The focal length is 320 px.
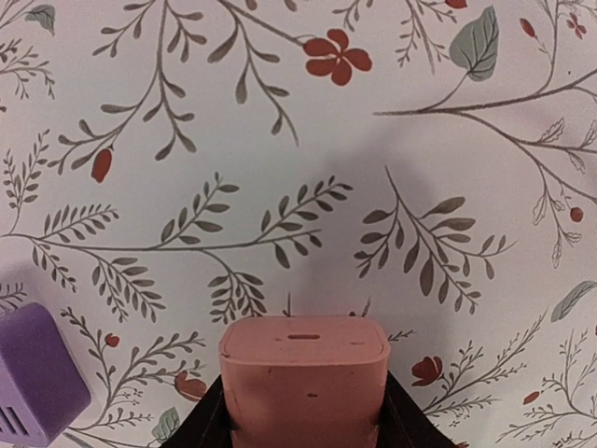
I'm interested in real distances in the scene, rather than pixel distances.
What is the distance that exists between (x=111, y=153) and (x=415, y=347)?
0.12 metres

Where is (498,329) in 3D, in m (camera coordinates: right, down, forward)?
(0.070, 0.038, 0.092)

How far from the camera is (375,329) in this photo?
8.5 cm

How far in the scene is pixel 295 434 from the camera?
0.232 ft

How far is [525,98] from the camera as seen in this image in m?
0.08

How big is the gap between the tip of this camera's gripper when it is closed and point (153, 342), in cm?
5.2

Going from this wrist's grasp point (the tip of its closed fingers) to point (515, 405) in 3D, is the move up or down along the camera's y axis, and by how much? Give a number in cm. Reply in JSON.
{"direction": "down", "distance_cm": 2.4}

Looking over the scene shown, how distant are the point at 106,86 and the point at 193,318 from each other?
0.265ft

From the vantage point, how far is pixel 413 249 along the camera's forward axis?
0.09m

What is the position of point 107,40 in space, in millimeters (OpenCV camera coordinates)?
(-66, -62, 83)

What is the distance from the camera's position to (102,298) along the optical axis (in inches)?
3.64

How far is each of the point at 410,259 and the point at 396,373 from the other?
0.129 feet

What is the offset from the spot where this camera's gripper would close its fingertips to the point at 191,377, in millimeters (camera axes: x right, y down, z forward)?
(-38, 0, 2)

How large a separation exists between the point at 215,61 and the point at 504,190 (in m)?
0.10

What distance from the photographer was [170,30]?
0.08 metres

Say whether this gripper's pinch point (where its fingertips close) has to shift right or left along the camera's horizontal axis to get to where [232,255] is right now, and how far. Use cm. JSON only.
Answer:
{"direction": "left", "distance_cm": 2.1}

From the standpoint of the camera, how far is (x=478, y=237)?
0.09 m

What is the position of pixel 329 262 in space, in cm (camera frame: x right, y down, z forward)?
(0.9, 1.2, 9.0)

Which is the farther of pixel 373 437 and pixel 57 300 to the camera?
pixel 57 300

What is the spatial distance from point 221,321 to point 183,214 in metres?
0.03

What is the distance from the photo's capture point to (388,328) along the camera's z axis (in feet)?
0.30

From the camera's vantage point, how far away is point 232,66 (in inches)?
3.32

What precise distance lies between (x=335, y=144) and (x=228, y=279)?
50 mm
